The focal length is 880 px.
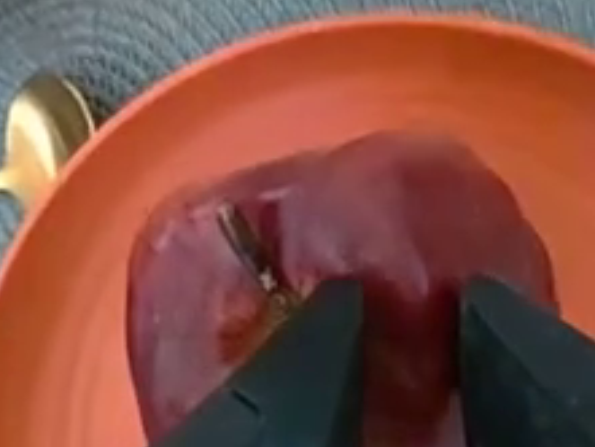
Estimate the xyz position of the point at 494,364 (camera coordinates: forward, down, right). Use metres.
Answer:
(0.088, 0.014, 0.020)

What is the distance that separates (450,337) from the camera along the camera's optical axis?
10.3 cm

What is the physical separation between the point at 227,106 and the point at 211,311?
0.083 metres

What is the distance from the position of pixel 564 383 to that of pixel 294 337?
2.6cm

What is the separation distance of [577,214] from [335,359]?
11.6cm

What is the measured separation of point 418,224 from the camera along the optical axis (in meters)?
0.106

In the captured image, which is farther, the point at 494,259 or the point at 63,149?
the point at 63,149

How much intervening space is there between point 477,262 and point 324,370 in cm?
3.8

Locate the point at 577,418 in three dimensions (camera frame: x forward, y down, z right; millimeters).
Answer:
(69, 15, 22)

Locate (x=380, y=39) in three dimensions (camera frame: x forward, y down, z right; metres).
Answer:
(0.177, -0.038, 0.017)

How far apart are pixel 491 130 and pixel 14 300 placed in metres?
0.114

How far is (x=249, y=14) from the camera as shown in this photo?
0.698 ft

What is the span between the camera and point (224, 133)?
0.196 metres

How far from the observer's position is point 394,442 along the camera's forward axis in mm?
102

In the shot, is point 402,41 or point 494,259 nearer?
point 494,259

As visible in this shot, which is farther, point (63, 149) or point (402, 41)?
point (63, 149)

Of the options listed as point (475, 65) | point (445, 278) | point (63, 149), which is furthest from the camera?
point (63, 149)

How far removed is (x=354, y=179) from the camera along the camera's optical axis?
0.358 ft

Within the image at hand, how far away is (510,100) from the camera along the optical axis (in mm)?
177

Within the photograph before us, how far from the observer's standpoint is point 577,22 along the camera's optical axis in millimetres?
189

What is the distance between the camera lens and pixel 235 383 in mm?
77

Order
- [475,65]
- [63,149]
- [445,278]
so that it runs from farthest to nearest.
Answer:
[63,149]
[475,65]
[445,278]
